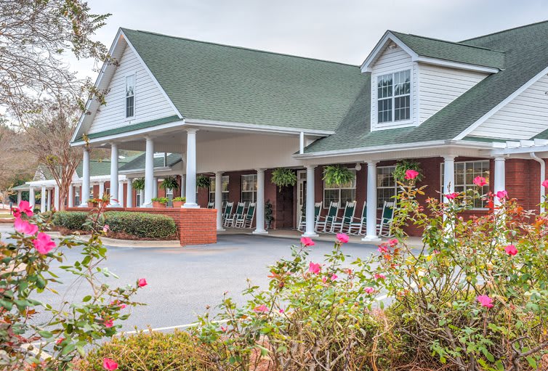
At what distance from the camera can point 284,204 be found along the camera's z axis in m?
26.9

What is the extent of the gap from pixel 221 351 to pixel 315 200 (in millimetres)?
20771

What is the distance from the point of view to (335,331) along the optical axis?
14.1 ft

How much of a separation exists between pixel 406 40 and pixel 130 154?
59.8 metres

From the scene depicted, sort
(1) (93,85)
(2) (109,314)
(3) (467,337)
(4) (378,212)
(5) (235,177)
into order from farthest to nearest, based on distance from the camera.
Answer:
1. (5) (235,177)
2. (4) (378,212)
3. (1) (93,85)
4. (3) (467,337)
5. (2) (109,314)

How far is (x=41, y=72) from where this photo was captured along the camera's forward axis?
470 inches

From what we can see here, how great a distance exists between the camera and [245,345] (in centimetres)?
397

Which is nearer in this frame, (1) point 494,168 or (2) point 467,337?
(2) point 467,337

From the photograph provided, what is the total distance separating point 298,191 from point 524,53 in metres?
10.7

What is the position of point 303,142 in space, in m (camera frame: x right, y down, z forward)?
(1.06, -1.54, 21.61)

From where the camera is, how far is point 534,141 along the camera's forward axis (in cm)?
1656

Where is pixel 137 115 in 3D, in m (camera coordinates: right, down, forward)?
(-4.97, -2.55, 21.95)

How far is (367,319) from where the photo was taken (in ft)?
16.0

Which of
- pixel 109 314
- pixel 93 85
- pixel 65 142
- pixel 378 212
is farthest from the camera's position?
pixel 65 142

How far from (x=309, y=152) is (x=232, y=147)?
230 inches

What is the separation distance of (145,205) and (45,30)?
9.75m

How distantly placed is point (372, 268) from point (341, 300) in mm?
8581

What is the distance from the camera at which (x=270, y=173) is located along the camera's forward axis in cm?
2723

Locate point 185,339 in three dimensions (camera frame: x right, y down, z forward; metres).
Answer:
(-0.71, 1.24, 4.84)

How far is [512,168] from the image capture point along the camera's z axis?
17.4 meters

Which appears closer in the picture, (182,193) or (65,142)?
(182,193)

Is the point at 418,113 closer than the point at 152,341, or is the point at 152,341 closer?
the point at 152,341

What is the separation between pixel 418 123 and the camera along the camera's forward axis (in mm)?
18859
